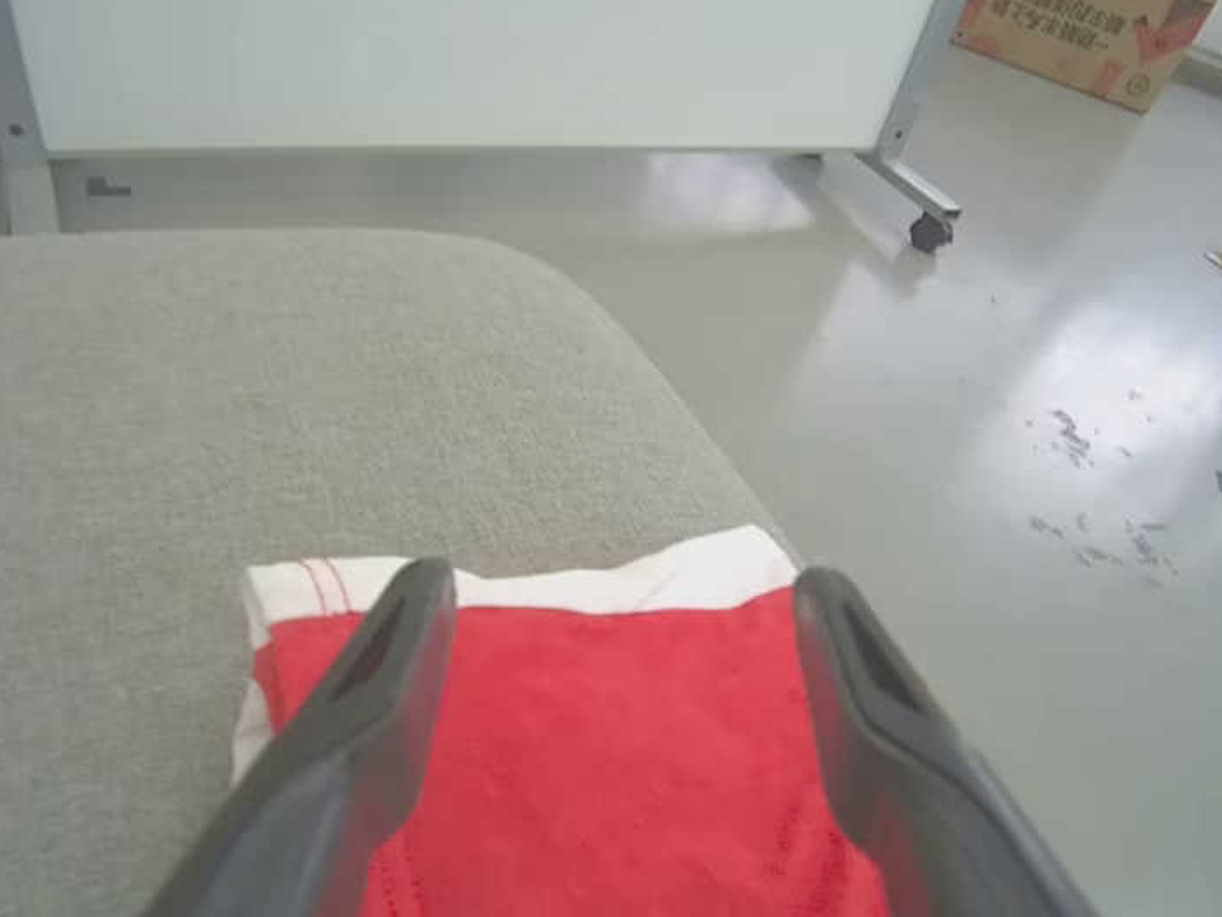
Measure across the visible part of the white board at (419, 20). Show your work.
Real span ≈ 105.2 cm
Opposite edges: (16, 20), (924, 20)
Apparent span = 924 − 16 = 908 px
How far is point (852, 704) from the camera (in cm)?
8.7
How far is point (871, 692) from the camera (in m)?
0.088
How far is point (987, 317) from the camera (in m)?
1.189
